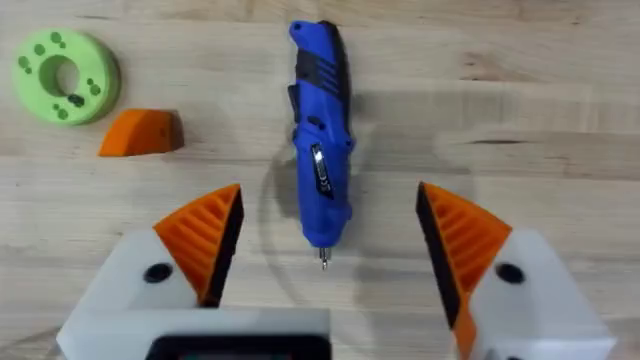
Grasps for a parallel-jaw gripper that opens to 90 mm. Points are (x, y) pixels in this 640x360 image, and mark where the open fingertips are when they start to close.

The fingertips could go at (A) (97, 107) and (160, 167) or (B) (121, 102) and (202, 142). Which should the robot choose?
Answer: A

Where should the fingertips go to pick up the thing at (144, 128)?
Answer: [[94, 110], [172, 154]]

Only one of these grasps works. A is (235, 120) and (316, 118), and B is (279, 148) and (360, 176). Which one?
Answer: B

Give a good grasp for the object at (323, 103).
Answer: [[283, 140], [365, 133]]

